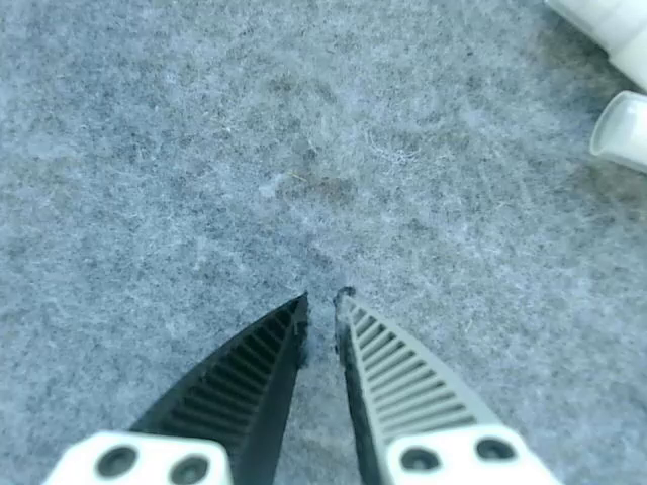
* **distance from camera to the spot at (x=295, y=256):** 135 mm.
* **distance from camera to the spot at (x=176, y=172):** 140 mm.
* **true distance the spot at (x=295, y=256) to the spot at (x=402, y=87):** 59 mm.
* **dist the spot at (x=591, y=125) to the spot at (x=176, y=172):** 122 mm.
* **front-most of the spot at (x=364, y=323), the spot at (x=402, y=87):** The spot at (x=364, y=323).
